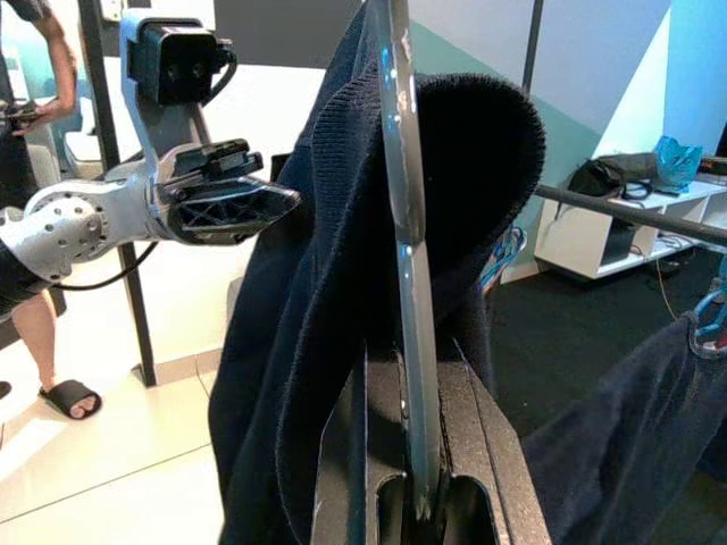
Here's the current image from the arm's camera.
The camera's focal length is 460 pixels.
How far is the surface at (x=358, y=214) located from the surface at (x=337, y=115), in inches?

0.9

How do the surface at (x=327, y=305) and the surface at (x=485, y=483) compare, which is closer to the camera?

surface at (x=485, y=483)

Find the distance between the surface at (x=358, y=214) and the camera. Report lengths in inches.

3.1

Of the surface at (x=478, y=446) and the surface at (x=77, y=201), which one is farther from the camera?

surface at (x=77, y=201)

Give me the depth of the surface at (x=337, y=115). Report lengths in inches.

3.6

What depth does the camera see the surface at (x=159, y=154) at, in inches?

12.3

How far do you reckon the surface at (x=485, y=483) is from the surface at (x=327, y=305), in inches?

1.5

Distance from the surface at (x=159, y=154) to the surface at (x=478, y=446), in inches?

12.1

